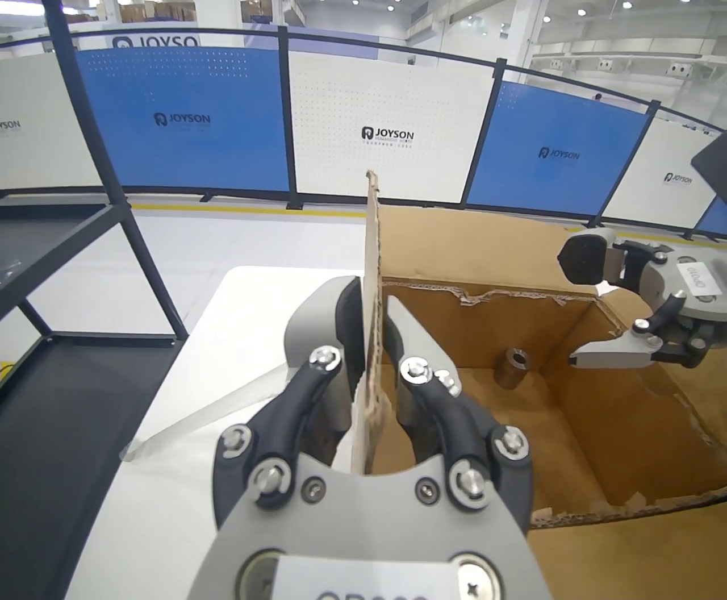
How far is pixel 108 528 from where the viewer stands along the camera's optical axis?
239mm

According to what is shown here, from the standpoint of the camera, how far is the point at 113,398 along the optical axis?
1.733ft

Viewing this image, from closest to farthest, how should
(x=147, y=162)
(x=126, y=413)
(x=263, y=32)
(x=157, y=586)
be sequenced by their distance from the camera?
(x=157, y=586), (x=126, y=413), (x=263, y=32), (x=147, y=162)

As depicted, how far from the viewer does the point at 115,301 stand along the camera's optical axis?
50.61 inches

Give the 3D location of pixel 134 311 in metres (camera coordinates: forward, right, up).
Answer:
(1.255, -1.137, -0.055)

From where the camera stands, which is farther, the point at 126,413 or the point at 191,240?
the point at 191,240

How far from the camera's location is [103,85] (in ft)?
5.29

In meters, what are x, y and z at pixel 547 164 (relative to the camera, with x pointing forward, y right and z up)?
(2.233, 1.497, 1.153)

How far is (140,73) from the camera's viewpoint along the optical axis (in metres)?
1.61

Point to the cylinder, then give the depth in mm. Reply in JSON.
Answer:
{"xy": [515, 367], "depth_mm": 355}

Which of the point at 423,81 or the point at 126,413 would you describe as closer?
the point at 126,413

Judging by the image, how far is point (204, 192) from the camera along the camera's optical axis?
2193 mm

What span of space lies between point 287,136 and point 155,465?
2.26 meters

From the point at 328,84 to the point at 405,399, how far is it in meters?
2.34

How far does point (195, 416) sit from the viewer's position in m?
0.33

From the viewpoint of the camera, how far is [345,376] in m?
0.09

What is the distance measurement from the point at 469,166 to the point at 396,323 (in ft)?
8.32

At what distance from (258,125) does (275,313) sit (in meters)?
2.05
